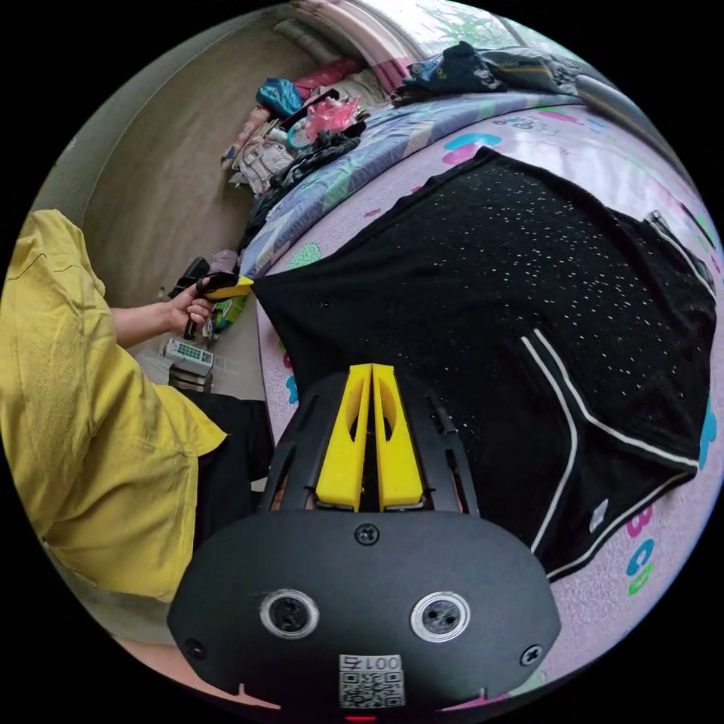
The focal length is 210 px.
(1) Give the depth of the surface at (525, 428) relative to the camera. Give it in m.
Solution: I'd say 0.131 metres.
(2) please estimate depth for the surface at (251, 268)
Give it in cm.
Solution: Somewhere near 49.6 centimetres.
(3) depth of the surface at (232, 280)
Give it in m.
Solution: Looks like 0.318 metres.
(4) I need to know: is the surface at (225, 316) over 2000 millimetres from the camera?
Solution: yes
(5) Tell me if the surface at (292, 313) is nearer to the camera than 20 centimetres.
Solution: no
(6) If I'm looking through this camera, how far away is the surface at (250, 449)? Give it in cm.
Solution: Maybe 37.5 centimetres.
